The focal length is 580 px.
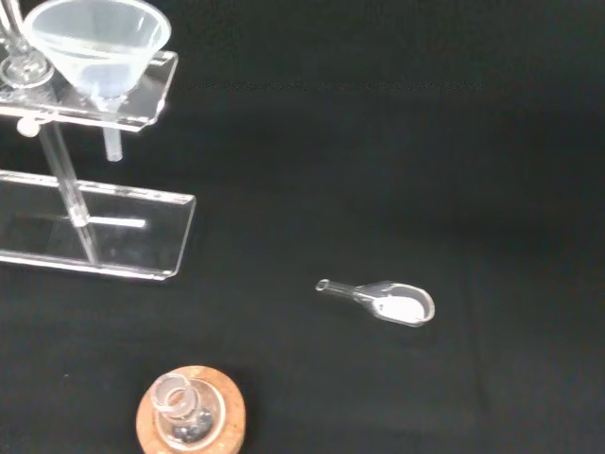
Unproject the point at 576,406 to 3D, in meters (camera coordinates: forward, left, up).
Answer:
(0.493, -0.229, -0.151)

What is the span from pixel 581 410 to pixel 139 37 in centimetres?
45.7

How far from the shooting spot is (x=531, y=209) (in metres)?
0.623

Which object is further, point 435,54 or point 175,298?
point 435,54

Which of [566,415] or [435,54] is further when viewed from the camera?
[435,54]

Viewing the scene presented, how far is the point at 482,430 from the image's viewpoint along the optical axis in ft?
1.550

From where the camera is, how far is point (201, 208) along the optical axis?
1.902ft

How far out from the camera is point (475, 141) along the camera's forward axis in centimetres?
67.9

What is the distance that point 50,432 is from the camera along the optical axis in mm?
439

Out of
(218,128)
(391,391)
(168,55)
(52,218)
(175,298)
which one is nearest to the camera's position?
(168,55)

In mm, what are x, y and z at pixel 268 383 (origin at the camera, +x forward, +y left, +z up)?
(477, 30, -128)

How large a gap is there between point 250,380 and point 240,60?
420 mm

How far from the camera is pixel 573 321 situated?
1.784 feet

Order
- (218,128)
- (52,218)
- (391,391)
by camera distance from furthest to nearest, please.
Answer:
(218,128) > (52,218) > (391,391)

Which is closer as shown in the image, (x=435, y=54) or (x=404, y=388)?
(x=404, y=388)

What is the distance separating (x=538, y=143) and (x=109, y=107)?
1.654ft

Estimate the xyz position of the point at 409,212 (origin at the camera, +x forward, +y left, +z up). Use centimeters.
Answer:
(60.3, -10.9, 1.6)

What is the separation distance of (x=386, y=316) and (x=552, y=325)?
6.14 inches

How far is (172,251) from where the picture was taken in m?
0.544

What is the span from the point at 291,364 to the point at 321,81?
14.77 inches

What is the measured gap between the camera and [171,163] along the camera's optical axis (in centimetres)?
61.2

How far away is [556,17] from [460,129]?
0.805ft

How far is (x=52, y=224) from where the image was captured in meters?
0.549
